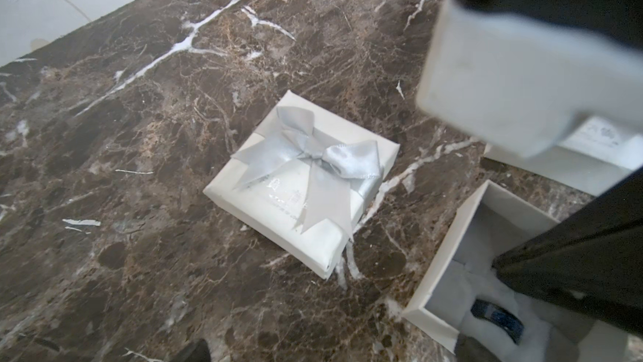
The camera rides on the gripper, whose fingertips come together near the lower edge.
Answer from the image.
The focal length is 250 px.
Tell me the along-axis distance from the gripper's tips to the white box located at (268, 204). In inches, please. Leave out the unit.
1.7
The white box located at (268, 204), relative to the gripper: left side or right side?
left
